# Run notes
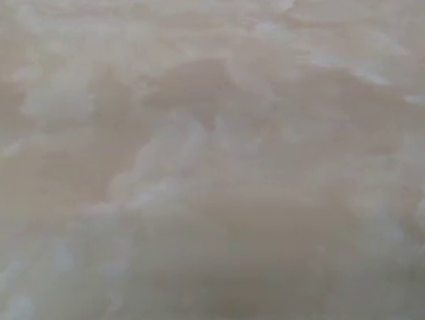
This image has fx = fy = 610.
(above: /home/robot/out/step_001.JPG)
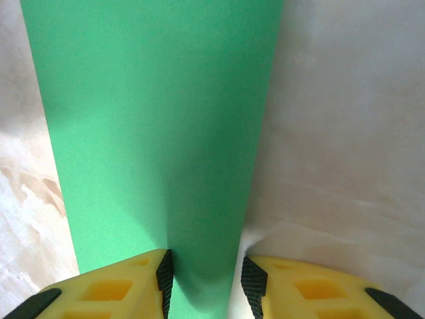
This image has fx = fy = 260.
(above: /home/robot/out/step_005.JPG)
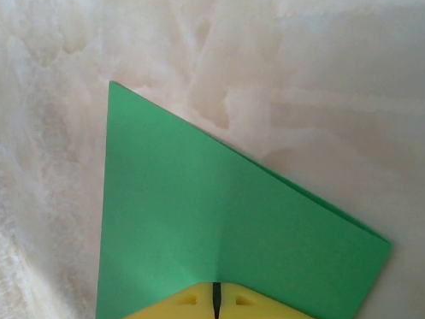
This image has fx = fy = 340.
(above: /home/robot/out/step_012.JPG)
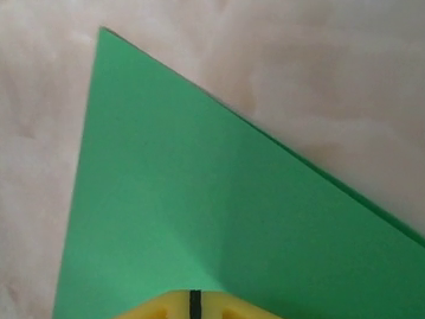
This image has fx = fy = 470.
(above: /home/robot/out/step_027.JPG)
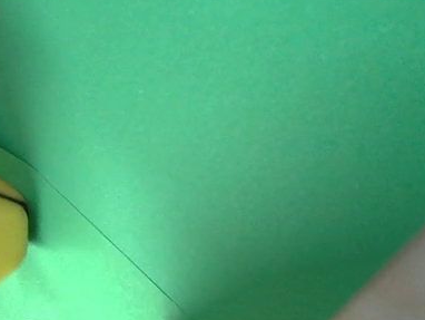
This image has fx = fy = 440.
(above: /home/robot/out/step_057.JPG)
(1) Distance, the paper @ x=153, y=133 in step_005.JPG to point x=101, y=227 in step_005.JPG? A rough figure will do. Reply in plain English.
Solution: approx 6 centimetres
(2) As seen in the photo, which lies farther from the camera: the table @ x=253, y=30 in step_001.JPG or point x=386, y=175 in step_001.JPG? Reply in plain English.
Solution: the table @ x=253, y=30 in step_001.JPG
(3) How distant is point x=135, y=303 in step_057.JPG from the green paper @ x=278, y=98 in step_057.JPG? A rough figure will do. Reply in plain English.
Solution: They're about 5 centimetres apart.
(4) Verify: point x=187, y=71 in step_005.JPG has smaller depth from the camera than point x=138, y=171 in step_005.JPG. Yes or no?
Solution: Yes.
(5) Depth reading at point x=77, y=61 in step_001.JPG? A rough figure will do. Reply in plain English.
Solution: Depth: 25 centimetres.
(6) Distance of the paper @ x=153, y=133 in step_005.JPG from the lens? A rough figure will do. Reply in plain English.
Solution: Somewhere near 8 centimetres.
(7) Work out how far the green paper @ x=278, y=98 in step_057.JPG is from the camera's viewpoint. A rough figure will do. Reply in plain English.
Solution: About 7 centimetres from the camera.
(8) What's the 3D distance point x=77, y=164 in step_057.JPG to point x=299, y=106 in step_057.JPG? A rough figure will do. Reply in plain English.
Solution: I get 5 centimetres.
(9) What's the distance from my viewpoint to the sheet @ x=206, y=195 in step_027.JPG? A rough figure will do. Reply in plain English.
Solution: Estimated at 10 centimetres.
